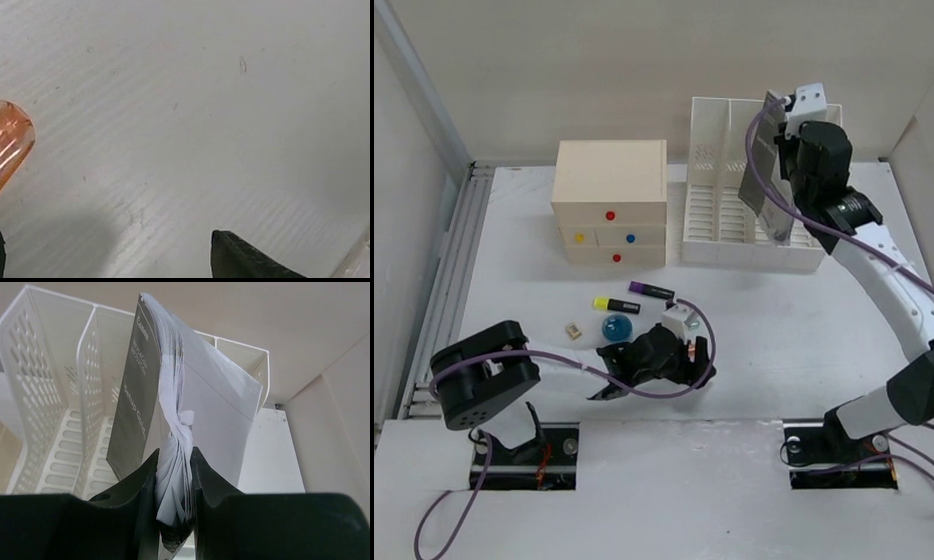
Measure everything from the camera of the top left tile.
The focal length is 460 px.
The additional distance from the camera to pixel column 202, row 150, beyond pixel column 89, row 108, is 2.8 centimetres.
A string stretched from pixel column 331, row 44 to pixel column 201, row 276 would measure 13.8 centimetres.
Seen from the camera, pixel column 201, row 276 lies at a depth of 18.9 centimetres.
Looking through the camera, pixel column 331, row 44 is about 25.2 centimetres away.
